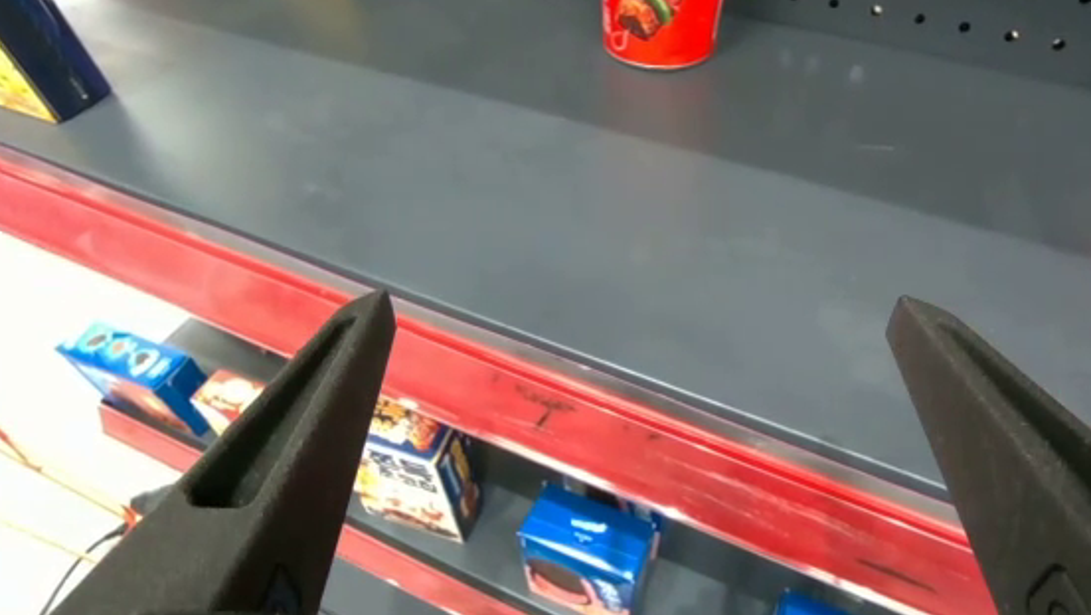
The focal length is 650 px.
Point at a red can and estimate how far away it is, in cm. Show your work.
Pixel: (663, 10)
Opposite edges: (603, 23), (718, 23)
Apparent span = 718 - 603 = 115 px
Actual span ≈ 6.7 cm
Distance from the camera = focal length × actual span / apparent span = 650 × 6.7 / 115 = 37.9 cm
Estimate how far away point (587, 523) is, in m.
0.493
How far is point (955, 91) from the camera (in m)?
0.379
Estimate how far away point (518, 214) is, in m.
0.301
